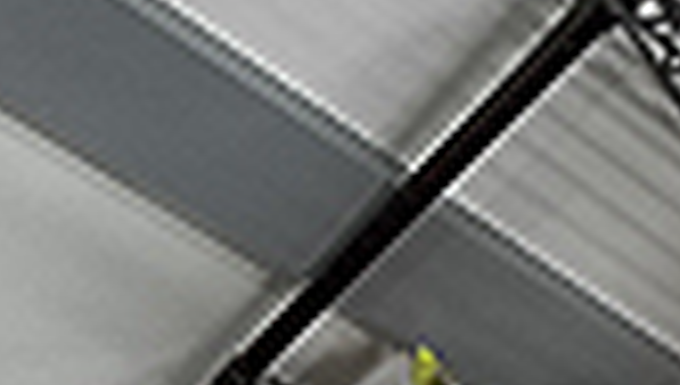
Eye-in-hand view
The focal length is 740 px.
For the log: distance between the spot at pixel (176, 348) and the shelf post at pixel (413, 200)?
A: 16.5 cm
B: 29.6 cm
B: 29.6 cm
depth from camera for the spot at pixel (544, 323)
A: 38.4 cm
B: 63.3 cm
B: 63.3 cm
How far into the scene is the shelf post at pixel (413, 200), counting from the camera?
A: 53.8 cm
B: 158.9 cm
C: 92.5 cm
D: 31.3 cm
A: 53.8 cm
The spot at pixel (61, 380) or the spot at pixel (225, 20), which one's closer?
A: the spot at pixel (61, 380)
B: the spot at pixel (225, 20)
B: the spot at pixel (225, 20)
